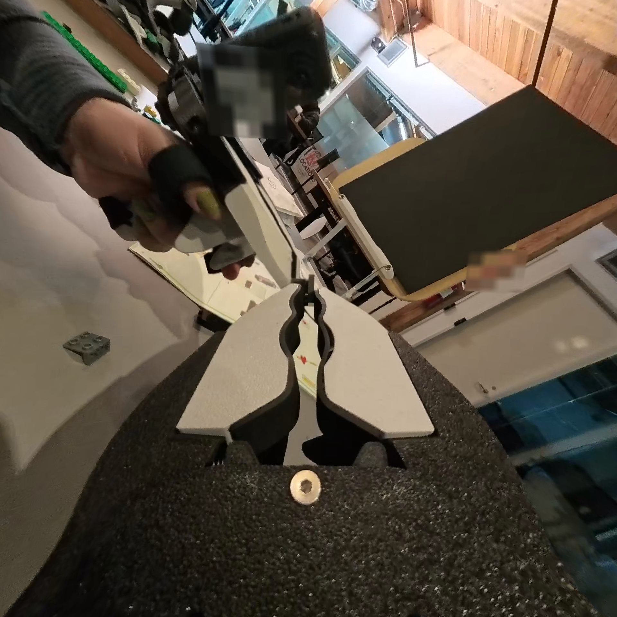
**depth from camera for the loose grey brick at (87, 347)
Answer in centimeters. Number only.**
15.7

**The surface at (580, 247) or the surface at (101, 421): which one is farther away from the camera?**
surface at (580, 247)

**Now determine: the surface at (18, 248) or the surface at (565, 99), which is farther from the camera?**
surface at (565, 99)

